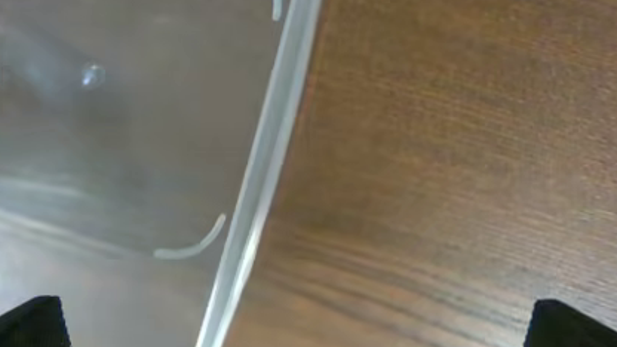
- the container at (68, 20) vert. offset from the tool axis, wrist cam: up 3.3 cm
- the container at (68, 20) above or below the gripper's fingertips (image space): above
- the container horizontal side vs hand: left
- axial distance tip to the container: 14.9 cm
